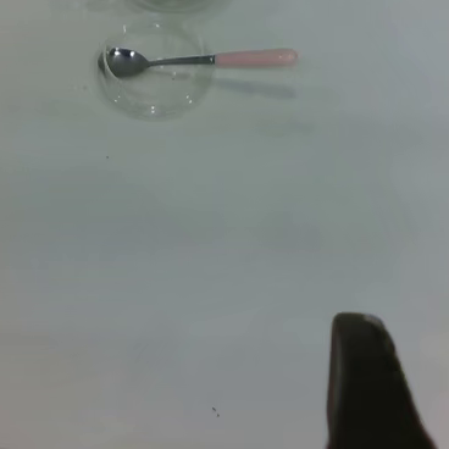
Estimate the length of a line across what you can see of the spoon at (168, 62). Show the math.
True size: about 14.9 cm
Edge pixels: (98, 62), (294, 62)
Size in the image = 294 - 98 = 196 px
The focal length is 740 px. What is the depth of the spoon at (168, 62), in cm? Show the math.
Distance from the camera = focal length * true size / size in the image = 740 * 14.9 / 196 = 56.3 cm
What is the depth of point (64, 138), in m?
0.53
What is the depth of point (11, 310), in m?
0.47
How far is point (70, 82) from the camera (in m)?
0.56
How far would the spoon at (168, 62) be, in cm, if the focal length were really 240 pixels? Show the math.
Distance from the camera = focal length * true size / size in the image = 240 * 14.9 / 196 = 18.2 cm
